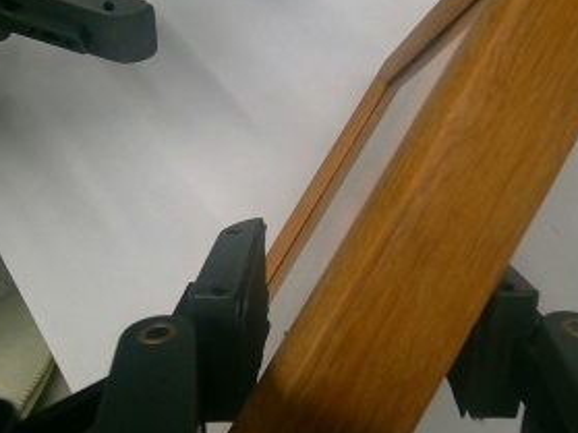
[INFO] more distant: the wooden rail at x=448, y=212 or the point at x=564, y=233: the point at x=564, y=233
